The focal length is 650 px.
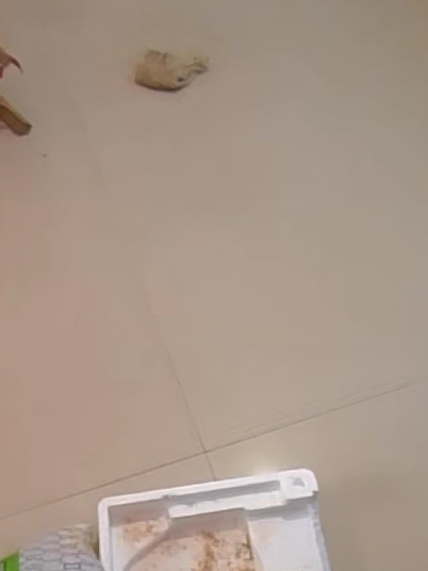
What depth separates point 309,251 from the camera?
2131 mm

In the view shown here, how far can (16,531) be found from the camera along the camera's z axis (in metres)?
1.147

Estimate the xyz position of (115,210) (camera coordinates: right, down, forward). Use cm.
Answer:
(-28.3, -21.4, 194.3)

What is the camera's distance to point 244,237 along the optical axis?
79.00 inches

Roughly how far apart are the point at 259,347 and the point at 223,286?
0.770 ft

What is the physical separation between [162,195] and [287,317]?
51.1cm

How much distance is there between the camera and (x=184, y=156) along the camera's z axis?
6.065ft

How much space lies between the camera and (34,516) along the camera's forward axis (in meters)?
1.152

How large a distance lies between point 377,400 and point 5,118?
1.227 meters

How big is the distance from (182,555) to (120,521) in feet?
0.393

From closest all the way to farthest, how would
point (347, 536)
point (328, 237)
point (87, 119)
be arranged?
point (347, 536) < point (87, 119) < point (328, 237)

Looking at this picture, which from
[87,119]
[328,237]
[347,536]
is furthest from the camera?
[328,237]

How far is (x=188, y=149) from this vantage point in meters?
1.837

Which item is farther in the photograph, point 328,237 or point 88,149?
point 328,237

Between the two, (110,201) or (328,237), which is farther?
(328,237)

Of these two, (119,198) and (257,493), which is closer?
(257,493)

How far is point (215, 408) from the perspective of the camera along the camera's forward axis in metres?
1.904

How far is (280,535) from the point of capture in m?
1.066

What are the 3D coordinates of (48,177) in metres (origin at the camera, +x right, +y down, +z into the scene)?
(-0.458, -0.297, 1.892)

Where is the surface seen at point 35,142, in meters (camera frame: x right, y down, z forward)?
(-0.474, -0.379, 1.832)

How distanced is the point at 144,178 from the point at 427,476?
1.164 meters

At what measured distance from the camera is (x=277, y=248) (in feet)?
6.862

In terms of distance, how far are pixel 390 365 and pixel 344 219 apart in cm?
58.1
